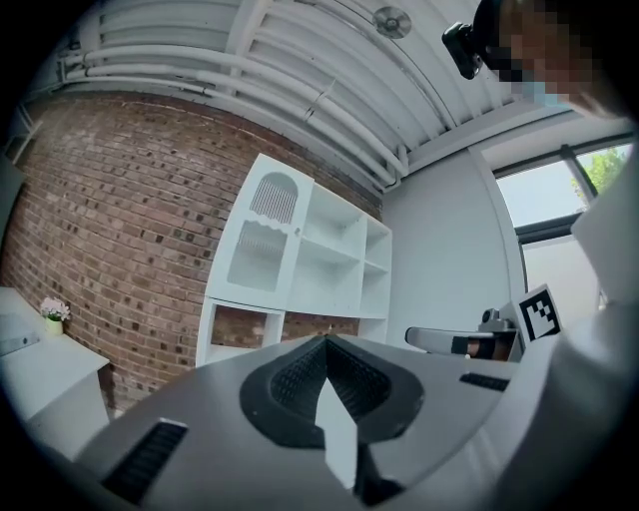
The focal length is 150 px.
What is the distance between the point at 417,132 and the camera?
1.04 metres

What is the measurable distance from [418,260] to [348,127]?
1164 millimetres

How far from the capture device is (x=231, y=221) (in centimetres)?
48.6

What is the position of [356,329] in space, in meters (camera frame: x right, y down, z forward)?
(0.281, 0.583, 1.111)

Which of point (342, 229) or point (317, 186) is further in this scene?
point (342, 229)

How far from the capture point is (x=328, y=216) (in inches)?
38.68

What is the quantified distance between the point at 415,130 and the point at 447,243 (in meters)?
1.09

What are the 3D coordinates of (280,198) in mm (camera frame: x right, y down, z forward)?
(-177, -251, 609)

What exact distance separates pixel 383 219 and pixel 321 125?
3.539 feet

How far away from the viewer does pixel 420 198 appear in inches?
48.14

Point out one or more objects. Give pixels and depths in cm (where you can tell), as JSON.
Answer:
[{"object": "brick wall", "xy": [131, 219]}, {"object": "white cabinet", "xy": [329, 268], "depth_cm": 97.5}]

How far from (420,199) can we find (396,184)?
27.0 cm

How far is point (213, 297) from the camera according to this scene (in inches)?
16.85

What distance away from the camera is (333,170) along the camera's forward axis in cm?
126.9

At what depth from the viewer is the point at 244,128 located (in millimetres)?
847

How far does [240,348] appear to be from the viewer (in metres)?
0.64

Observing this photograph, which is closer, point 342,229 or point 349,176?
point 342,229

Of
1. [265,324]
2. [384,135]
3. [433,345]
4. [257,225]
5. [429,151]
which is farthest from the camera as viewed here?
[384,135]
